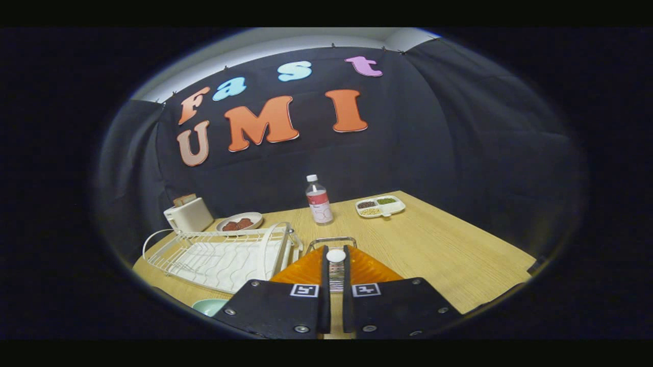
What depth does the camera see the surface at x=305, y=176 at (inches)? 27.8 in
Camera distance of the wooden table at pixel x=449, y=250 (inches)? 10.7 in
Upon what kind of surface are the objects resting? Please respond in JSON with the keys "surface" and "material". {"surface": "table", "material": "wood"}
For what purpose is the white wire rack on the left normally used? It is normally used to hold washed dishes while they drain and dry.
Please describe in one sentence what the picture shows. A wide-angle view from a gripper shows a table with a bottle, a wire rack and some dishes of food, in front of a dark curtain bearing colorful letters.
Which is the more faraway one, the point at pixel x=369, y=269 or the surface at x=305, y=124? The surface at x=305, y=124
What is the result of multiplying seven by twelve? Seven multiplied by twelve equals eighty-four.
